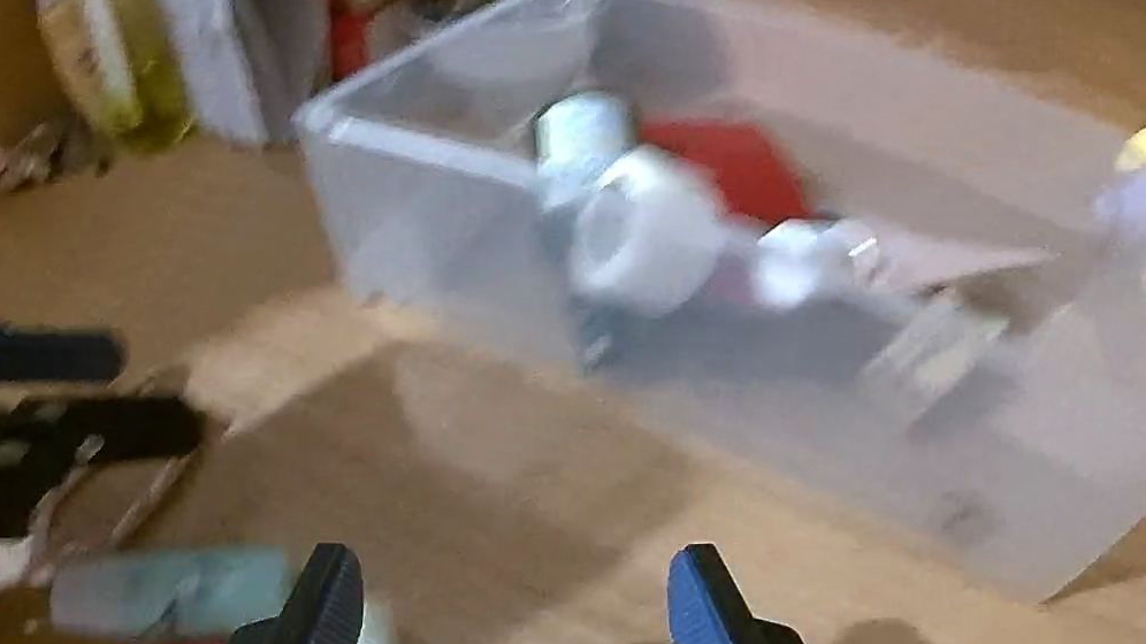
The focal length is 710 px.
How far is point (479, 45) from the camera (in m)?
0.245
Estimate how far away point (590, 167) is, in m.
0.213
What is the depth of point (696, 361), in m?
0.178
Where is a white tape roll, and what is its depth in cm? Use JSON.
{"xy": [652, 223], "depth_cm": 15.2}
